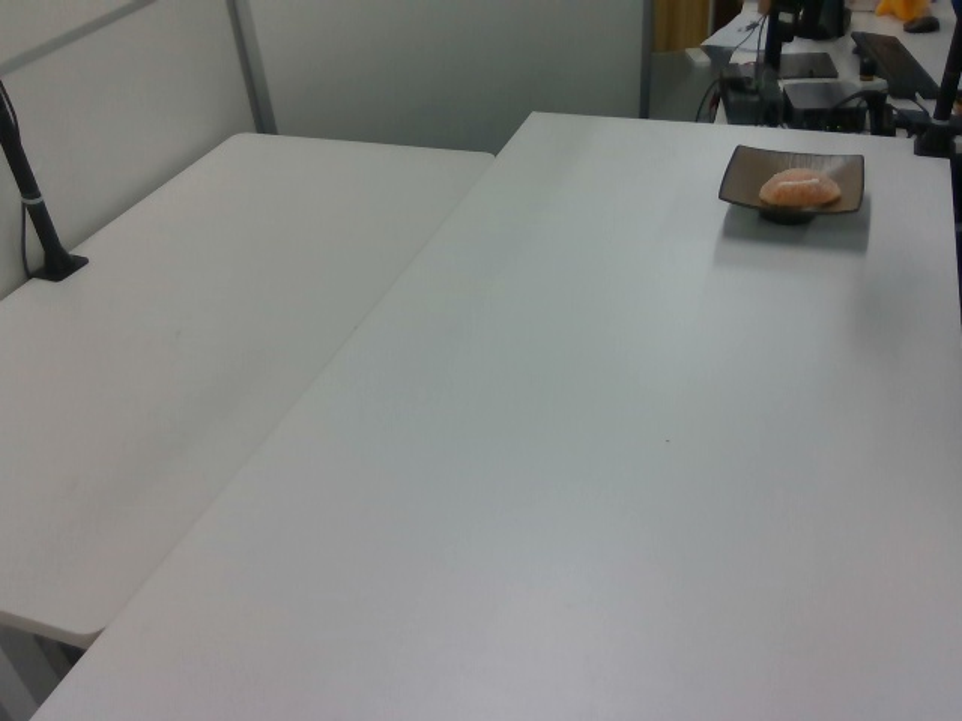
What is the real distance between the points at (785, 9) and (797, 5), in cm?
1.9
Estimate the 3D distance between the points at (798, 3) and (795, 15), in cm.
1.6
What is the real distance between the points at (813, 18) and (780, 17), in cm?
10.3
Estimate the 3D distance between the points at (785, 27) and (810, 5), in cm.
10.0
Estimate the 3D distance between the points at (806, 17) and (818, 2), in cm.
2.4
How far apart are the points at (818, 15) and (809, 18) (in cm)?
1.2
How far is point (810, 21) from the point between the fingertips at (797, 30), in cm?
4.3
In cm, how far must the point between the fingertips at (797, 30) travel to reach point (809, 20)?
4.3
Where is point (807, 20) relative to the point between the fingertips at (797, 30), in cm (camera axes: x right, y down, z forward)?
2.3, -2.4, 2.8
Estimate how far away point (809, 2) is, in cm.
118.3
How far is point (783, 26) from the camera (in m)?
1.119
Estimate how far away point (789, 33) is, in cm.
112.6
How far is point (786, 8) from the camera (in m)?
1.092
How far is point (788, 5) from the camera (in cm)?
108.7
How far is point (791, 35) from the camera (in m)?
1.126
